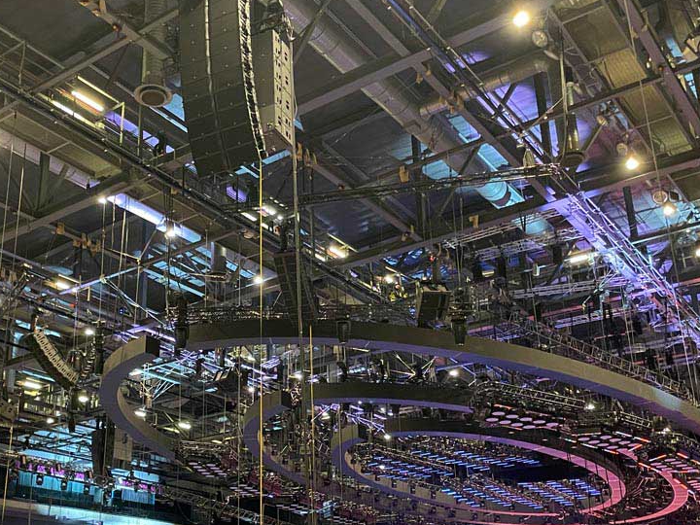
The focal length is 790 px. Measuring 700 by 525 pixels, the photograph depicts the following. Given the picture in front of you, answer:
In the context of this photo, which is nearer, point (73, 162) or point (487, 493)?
point (73, 162)

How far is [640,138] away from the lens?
1090 cm

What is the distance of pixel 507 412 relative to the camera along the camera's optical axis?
45.9ft

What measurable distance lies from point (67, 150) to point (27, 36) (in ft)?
6.80

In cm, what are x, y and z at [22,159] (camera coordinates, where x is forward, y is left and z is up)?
(1054, 451, 142)

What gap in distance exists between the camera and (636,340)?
17.2 m

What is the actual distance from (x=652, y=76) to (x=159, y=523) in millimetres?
27615

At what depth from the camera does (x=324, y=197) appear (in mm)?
9597

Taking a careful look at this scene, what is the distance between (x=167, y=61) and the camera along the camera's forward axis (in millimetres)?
7961

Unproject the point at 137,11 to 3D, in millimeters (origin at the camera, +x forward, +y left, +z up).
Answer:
(7980, 2158, 2540)

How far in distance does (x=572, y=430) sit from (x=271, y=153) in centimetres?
1200

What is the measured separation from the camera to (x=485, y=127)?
9885mm

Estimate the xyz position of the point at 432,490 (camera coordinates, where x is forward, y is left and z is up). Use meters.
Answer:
(21.97, -2.28, -6.39)

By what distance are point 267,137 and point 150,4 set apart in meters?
3.48

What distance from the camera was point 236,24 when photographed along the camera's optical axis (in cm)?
451

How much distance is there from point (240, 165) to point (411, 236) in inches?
303

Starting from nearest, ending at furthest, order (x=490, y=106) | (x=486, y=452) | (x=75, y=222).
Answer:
(x=490, y=106) → (x=75, y=222) → (x=486, y=452)

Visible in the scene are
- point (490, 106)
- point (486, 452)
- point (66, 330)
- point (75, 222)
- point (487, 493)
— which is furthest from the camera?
point (487, 493)

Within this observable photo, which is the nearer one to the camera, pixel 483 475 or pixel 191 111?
pixel 191 111

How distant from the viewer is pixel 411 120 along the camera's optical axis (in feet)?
32.8

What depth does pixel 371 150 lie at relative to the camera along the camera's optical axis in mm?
11377

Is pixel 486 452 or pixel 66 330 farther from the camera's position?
pixel 486 452

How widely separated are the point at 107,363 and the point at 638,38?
7775mm
